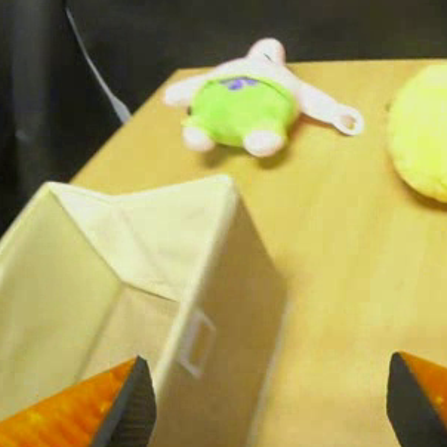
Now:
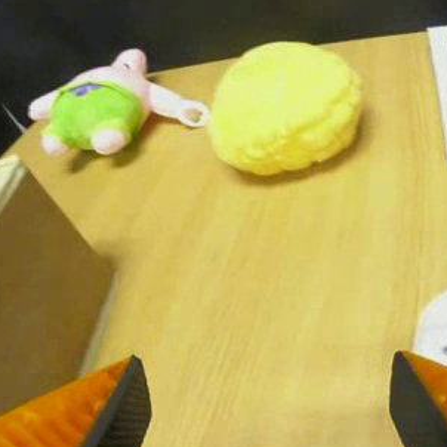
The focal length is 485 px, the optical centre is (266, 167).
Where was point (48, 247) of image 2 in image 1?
[252, 281]
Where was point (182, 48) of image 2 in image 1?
[317, 41]
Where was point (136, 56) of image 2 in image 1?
[275, 47]
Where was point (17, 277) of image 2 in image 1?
[231, 318]
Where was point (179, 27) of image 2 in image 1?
[314, 19]
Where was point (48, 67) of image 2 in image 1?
[153, 41]
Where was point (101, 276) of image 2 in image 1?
[278, 297]
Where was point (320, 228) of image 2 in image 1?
out of view
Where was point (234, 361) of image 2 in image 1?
hidden
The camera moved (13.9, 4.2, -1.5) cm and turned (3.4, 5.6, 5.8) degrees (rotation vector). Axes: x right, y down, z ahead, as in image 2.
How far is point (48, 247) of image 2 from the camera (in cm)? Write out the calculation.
Match in image 1: (252, 281)
Lens distortion: too large to triangulate
Depth by eye ≈ 35.3 cm
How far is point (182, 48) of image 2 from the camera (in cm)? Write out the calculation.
Match in image 1: (317, 41)
Lens distortion: too large to triangulate
Depth by eye ≈ 91.1 cm
